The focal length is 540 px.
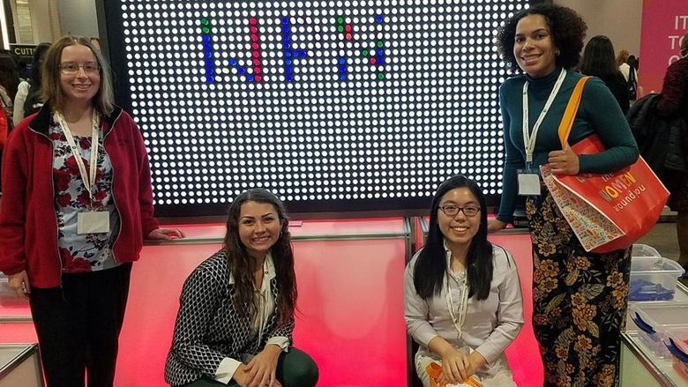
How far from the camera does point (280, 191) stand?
275cm

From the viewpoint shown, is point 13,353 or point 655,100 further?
point 655,100

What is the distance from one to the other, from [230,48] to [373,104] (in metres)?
0.74

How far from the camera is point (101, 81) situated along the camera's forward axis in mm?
2094

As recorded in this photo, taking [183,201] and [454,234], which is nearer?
[454,234]

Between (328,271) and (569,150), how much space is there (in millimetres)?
1320

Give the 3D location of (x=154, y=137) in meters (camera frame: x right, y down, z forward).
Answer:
(-0.94, -0.28, 2.66)

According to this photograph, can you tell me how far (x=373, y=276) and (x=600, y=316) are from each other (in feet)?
3.51

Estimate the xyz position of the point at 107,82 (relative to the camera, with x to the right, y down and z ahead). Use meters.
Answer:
(-0.93, -0.44, 2.12)

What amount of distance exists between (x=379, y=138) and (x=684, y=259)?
10.8ft

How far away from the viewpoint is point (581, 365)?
84.3 inches

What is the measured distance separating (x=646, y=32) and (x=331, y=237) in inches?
154

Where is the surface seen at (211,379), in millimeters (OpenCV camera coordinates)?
(-518, 726, 2092)

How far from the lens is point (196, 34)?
2549mm

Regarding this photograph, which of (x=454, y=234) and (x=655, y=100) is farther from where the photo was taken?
(x=655, y=100)

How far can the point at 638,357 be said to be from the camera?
1.70 m

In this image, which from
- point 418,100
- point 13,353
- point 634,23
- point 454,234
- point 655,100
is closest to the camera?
point 13,353

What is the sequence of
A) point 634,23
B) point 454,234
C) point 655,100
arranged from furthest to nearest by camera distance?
point 634,23 → point 655,100 → point 454,234

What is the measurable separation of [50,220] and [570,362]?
211 centimetres

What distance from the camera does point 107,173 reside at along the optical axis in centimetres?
210

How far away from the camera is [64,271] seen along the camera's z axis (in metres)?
2.05

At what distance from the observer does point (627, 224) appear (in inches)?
75.9

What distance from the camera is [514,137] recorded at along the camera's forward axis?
213cm
